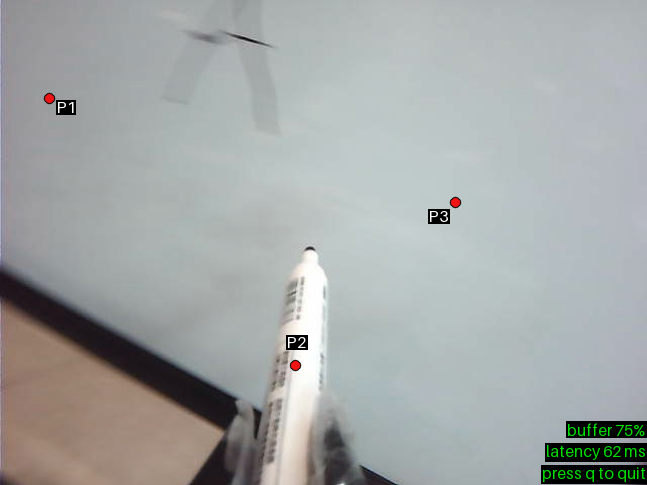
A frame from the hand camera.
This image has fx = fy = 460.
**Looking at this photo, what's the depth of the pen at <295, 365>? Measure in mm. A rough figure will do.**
117

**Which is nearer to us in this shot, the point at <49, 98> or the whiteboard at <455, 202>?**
whiteboard at <455, 202>

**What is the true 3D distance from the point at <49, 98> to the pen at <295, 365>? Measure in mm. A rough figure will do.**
433

